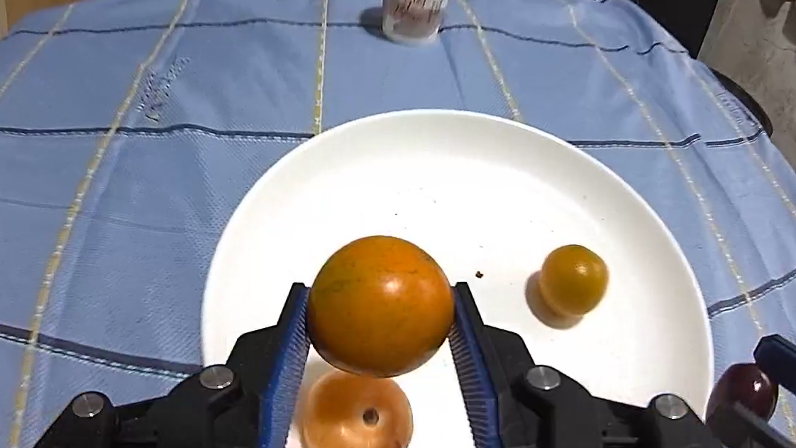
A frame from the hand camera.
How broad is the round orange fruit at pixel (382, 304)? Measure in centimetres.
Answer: 3.6
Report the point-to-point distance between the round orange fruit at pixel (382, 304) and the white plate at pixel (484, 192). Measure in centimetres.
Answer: 17.5
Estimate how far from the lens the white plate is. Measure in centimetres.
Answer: 25.8
